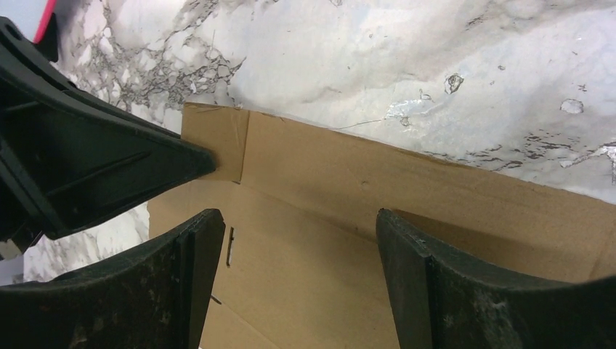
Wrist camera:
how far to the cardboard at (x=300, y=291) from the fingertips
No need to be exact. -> 60 millimeters
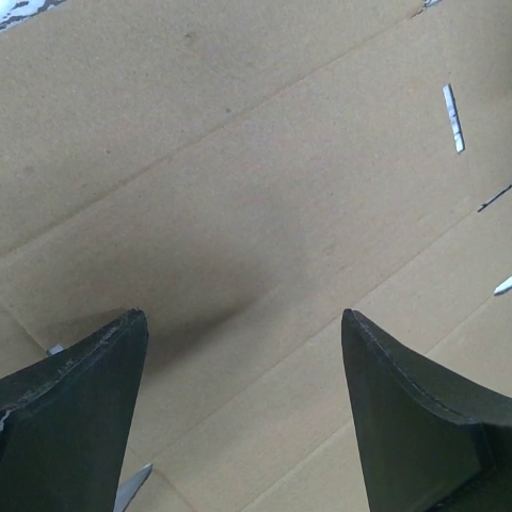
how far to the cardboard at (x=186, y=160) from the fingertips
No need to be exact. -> 54 millimeters
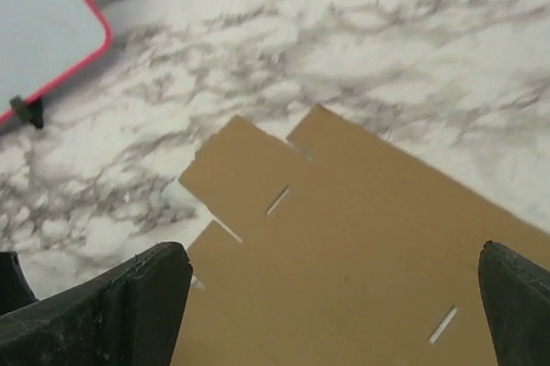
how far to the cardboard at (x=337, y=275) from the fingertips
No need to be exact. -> 242 millimeters
